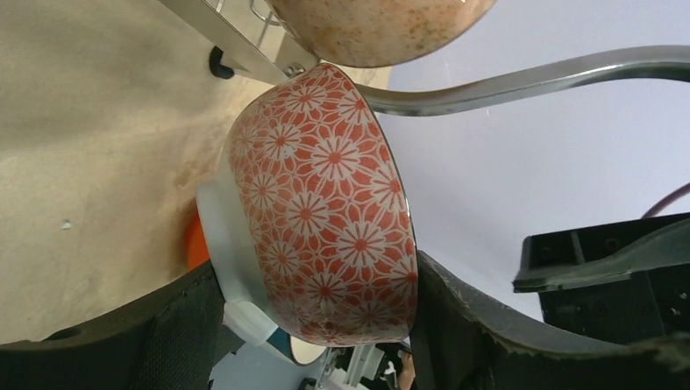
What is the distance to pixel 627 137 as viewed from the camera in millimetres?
551

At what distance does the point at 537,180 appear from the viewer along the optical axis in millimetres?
614

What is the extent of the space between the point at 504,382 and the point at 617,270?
0.413 ft

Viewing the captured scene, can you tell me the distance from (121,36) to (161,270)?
0.536 ft

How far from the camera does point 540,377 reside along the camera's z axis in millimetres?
54

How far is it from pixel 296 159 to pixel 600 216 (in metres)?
0.641

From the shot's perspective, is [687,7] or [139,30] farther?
[687,7]

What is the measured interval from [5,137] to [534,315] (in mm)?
751

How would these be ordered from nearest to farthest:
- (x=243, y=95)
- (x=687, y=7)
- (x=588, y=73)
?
(x=588, y=73) < (x=243, y=95) < (x=687, y=7)

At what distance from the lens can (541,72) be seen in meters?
0.189

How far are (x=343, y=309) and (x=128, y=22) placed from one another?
17.7cm

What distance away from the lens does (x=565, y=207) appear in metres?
0.610

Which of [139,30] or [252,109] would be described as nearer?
[252,109]

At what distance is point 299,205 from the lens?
0.110 metres

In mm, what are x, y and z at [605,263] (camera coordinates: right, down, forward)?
(108, 28, 155)

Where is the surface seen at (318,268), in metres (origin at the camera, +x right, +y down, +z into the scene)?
(-0.008, 0.022, 0.111)

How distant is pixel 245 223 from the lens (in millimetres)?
117

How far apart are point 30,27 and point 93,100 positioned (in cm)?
4.0

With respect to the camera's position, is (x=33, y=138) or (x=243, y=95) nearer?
(x=33, y=138)

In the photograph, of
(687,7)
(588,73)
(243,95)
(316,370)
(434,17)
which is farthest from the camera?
(316,370)

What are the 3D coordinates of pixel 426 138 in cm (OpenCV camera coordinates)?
(14.3, -9.9, 66.3)

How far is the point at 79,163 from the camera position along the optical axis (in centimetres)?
18.8

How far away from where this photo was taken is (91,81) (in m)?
0.179
